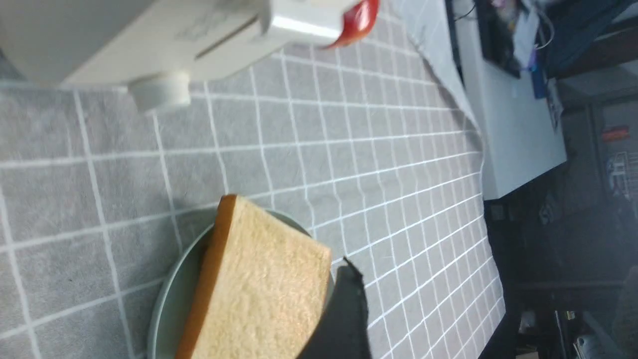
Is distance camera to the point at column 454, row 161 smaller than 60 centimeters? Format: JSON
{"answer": false}
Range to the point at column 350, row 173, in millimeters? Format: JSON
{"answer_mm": 475}
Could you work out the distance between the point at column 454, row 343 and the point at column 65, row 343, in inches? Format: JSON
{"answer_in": 22.7}
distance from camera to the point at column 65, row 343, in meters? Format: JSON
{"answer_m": 0.222}
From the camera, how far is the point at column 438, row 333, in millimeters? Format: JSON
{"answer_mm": 629}
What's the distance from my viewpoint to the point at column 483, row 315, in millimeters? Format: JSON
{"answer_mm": 803}
